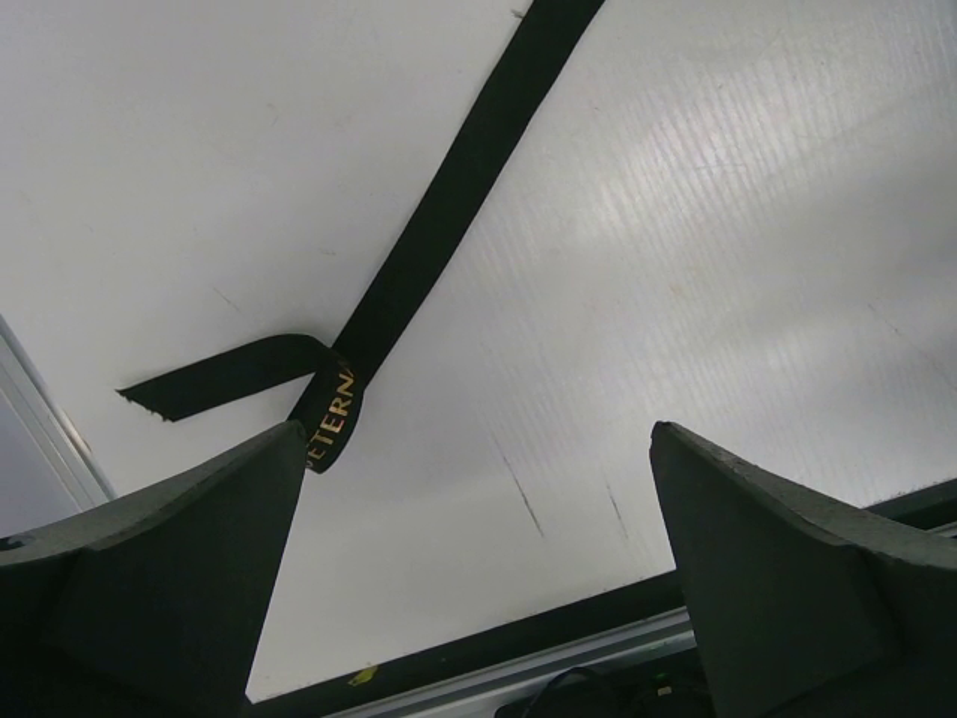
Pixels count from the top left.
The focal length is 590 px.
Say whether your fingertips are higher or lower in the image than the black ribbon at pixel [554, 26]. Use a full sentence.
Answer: The fingertips are lower in the image.
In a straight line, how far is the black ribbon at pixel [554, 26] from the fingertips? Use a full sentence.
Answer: The black ribbon at pixel [554, 26] sits 181mm from the gripper's fingertips.
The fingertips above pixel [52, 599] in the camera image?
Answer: Yes.
